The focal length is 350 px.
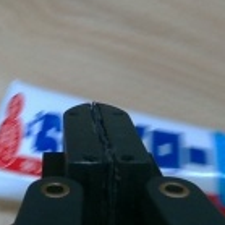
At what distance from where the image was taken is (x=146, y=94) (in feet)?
0.617

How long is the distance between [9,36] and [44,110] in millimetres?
72

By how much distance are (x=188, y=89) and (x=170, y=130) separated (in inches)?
2.29

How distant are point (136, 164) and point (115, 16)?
0.158m

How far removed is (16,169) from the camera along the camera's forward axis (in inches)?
5.55

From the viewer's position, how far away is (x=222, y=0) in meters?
0.234

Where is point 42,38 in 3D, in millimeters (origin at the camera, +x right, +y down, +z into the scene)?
(-41, -44, 204)

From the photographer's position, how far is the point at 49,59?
7.71 inches

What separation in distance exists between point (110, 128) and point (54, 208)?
0.108 feet

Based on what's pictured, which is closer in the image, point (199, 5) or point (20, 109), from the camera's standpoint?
point (20, 109)

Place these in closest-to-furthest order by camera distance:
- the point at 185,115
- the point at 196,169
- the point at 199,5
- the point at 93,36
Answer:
1. the point at 196,169
2. the point at 185,115
3. the point at 93,36
4. the point at 199,5

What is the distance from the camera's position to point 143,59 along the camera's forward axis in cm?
20.2

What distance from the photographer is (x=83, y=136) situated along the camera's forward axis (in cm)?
8.8

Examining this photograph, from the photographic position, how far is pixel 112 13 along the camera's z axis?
0.721 feet

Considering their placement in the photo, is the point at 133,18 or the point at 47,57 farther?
the point at 133,18

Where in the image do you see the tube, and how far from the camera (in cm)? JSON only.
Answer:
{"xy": [220, 159], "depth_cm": 13.7}

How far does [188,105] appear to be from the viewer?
18.7 cm

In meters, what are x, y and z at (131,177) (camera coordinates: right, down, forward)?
(0.004, 0.014, 0.078)
